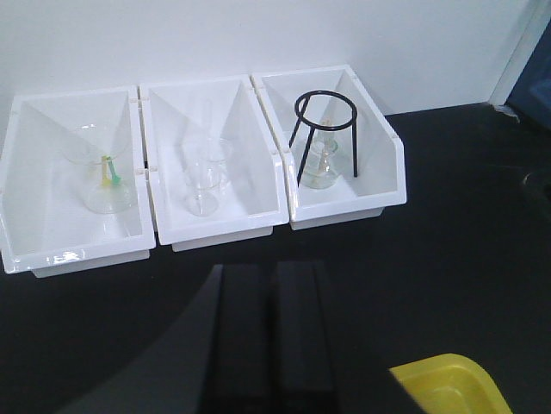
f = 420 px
Prompt: Based on this photo, what's the distance between the spot at 171,77 and the spot at 312,83? Report lengths in centimeters.
Response: 20.6 centimeters.

Prompt: Based on this photo, what's the distance between the spot at 196,81 and the spot at 196,318? Report lengths in centimeters.
Response: 54.9 centimeters.

Prompt: Based on this photo, what's the distance between the spot at 243,270 and the spot at 163,153? Report lengths in centimeters.
Response: 55.3 centimeters.

Prompt: For this image, determine the depth of the spot at 196,81. Report lengths in centimeters.
Response: 59.9 centimeters.

Prompt: ok so the spot at 243,270 and the spot at 312,83, which one is further away from the camera in this shot
Response: The spot at 312,83.

Prompt: The spot at 196,318 — depth? Report lengths in centimeters.
Response: 8.6 centimeters.

